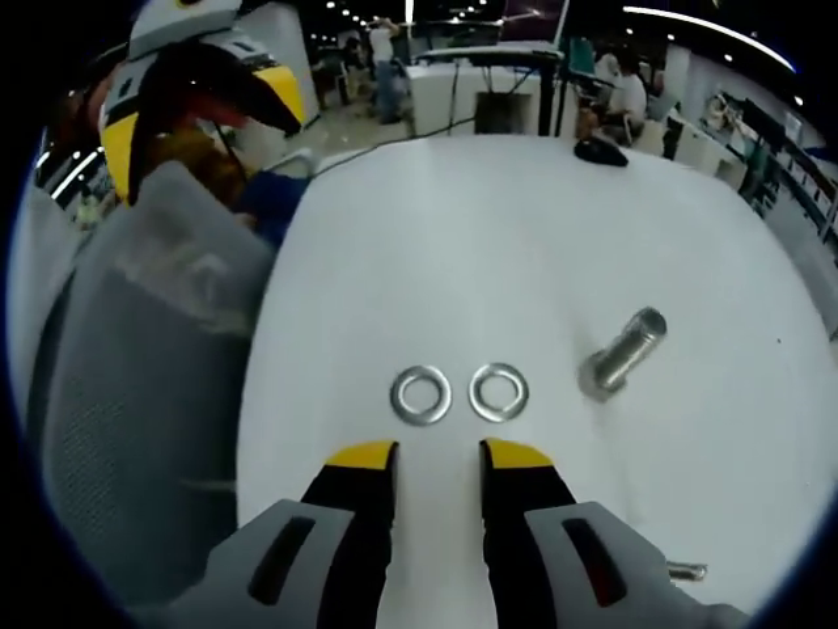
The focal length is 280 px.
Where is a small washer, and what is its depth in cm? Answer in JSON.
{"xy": [417, 418], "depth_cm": 14.5}
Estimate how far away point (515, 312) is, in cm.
18.0
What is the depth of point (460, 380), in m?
0.156
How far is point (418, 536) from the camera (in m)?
0.107
